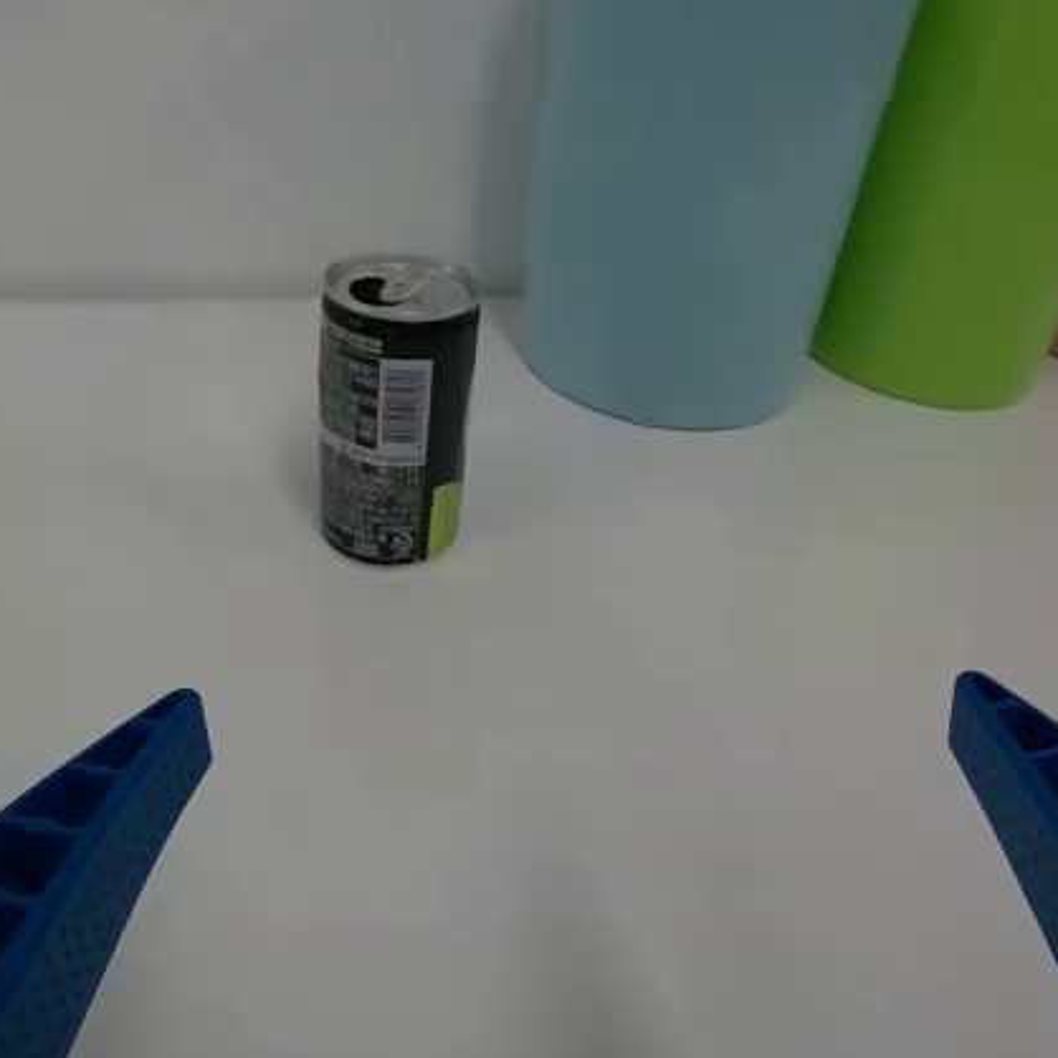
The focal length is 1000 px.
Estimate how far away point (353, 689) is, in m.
0.307
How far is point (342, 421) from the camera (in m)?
0.335
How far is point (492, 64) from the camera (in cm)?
51.1
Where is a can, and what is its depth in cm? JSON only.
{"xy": [398, 408], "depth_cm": 32.8}
